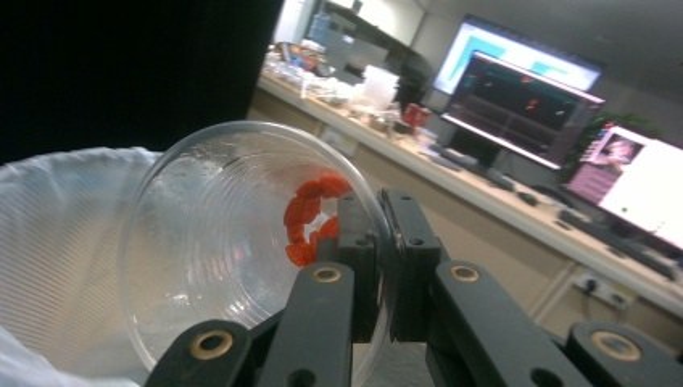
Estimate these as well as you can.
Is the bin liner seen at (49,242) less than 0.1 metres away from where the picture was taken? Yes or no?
No.
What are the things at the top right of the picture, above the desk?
They are computer monitors that are switched on.
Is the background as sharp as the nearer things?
No, the background looks softer and somewhat blurry.
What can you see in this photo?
Clear plastic cup, red pieces, black gripper, white bin liner, desk, monitors, keyboards
